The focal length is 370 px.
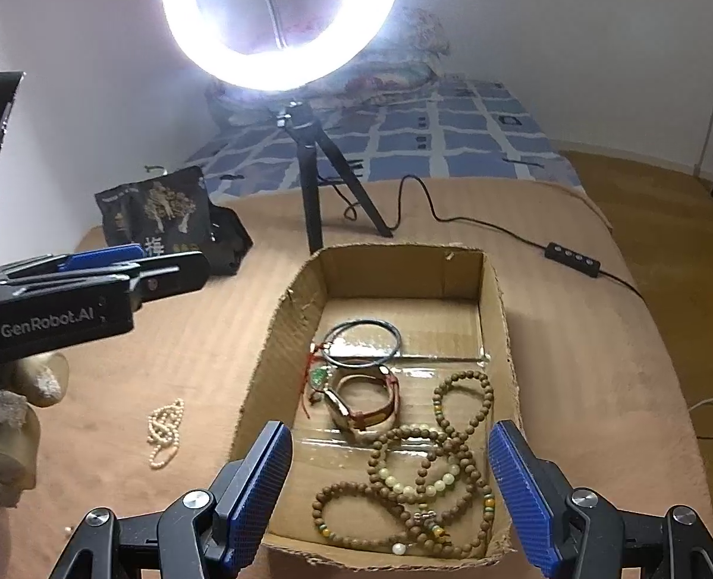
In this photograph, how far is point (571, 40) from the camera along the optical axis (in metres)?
1.075

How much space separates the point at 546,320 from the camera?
325 millimetres

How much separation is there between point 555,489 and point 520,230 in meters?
0.425

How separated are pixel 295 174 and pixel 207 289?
34.9 cm

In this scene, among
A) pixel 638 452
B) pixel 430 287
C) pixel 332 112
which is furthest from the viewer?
pixel 332 112

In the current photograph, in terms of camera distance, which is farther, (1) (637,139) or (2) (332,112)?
(1) (637,139)

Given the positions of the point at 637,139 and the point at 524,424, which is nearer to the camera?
the point at 524,424

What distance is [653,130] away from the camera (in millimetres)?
1207

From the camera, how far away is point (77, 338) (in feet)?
0.313

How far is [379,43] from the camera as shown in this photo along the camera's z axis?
889 millimetres

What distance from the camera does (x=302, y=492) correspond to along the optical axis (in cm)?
23.5

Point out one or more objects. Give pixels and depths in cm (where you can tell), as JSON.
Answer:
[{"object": "blue bangle", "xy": [362, 324]}, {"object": "open cardboard box", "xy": [493, 292], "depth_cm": 28.4}, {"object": "watch", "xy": [342, 408], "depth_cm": 25.8}, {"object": "pearl strand", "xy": [165, 430]}]

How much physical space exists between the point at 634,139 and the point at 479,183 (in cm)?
146.1

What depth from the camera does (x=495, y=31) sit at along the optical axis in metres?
1.146

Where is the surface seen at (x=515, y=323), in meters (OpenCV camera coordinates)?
(0.153, 0.031, 0.327)

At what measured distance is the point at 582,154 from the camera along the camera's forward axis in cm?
139.2

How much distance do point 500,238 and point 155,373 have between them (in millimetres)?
440

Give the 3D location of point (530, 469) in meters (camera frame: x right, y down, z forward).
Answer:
(0.045, 0.046, 0.079)
